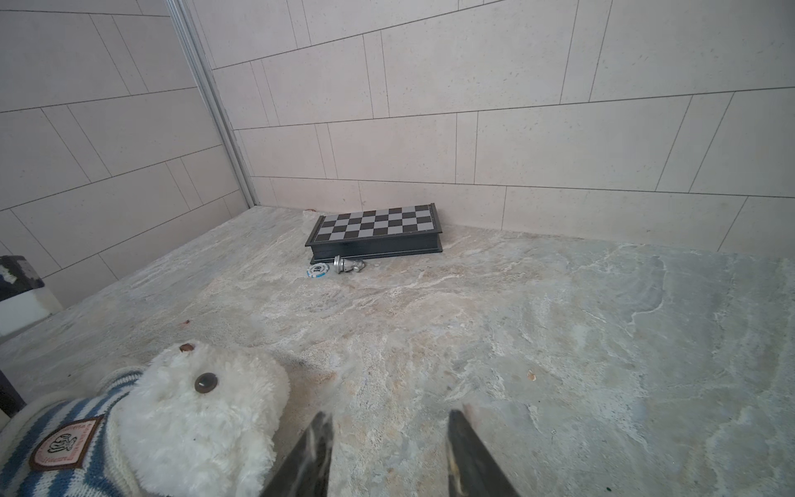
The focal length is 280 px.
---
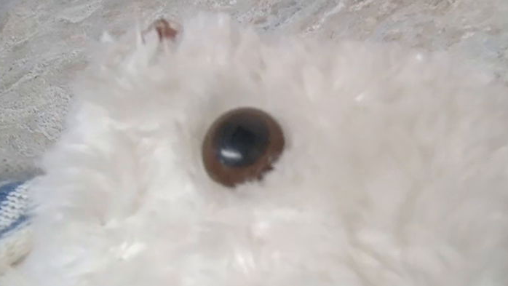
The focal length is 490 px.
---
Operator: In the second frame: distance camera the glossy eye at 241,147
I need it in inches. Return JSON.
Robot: {"result_in": 3.7}
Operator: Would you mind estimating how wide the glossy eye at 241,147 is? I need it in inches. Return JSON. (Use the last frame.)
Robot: {"result_in": 0.6}
